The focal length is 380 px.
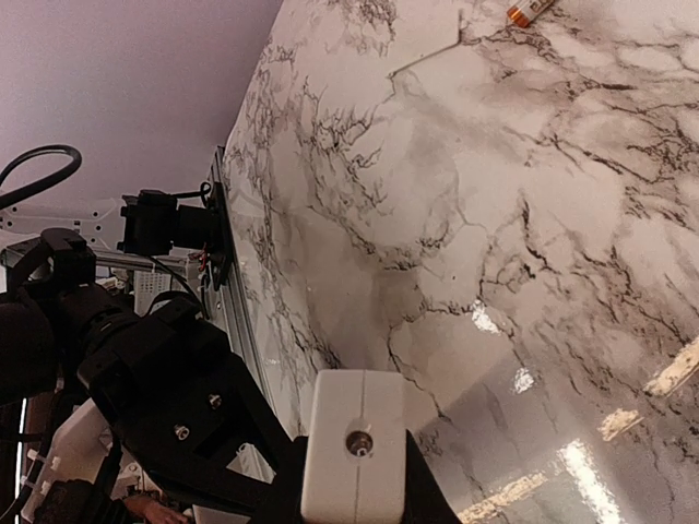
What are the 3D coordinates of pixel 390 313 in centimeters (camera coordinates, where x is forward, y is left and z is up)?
(19.0, -2.5, -2.8)

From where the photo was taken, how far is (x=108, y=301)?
19.7 cm

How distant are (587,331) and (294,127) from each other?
1.001 ft

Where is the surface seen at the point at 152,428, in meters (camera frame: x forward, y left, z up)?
(0.129, 0.076, -0.068)

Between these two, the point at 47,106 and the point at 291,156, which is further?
the point at 47,106

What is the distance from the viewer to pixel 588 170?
10.7 cm

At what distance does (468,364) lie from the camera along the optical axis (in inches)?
5.65

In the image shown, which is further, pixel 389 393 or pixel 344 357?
pixel 344 357

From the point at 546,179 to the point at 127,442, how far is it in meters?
0.190

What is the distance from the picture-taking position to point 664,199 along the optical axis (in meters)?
0.083

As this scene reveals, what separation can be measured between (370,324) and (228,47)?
55.6cm

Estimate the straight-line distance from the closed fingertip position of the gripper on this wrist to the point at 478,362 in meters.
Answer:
0.070

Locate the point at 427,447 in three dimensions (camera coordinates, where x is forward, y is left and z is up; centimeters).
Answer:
(15.4, -3.9, -8.5)

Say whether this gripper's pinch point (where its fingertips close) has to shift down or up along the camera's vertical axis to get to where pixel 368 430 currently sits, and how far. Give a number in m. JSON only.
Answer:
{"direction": "up", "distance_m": 0.017}

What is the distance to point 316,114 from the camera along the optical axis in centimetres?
30.1

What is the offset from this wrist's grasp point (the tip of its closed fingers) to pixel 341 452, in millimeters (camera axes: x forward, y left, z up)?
(-28, 2, 14)

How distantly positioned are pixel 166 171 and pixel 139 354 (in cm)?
63.4

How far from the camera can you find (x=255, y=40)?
0.550 metres

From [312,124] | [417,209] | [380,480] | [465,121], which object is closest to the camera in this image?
[380,480]

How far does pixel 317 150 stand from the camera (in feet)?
0.950

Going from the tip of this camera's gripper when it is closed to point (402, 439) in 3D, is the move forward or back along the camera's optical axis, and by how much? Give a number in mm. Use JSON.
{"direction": "back", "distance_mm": 26}

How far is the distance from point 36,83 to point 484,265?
723 millimetres

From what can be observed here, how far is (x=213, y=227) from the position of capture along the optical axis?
0.512 m

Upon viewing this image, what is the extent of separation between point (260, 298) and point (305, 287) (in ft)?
0.322

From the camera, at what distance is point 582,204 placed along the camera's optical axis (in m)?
0.108

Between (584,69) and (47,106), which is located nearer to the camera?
(584,69)

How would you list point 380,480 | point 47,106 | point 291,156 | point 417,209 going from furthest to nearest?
point 47,106 → point 291,156 → point 417,209 → point 380,480
